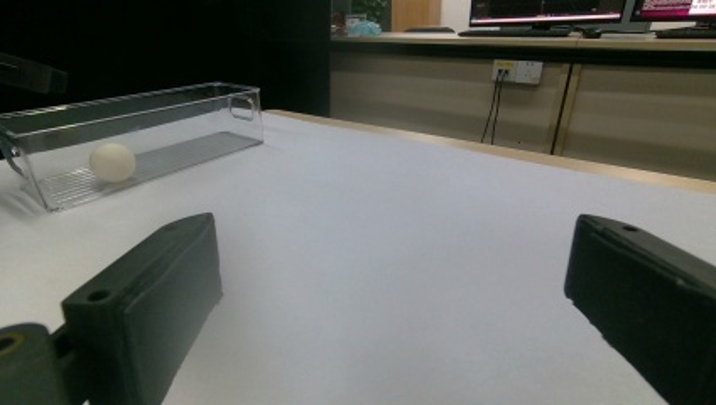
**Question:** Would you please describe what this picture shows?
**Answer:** An open dark gripper faces a white tabletop with a clear plastic bin holding a white ball on the left, while a desk with monitors stands in the background.

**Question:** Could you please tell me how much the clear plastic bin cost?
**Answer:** I can't tell its price from the photo.

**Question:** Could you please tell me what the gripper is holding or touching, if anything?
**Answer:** Nothing; it's open and empty.

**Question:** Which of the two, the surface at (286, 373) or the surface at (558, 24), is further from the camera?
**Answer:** the surface at (558, 24)

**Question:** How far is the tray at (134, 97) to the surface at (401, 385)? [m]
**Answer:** 0.450 m

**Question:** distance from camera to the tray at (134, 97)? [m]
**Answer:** 0.440 m

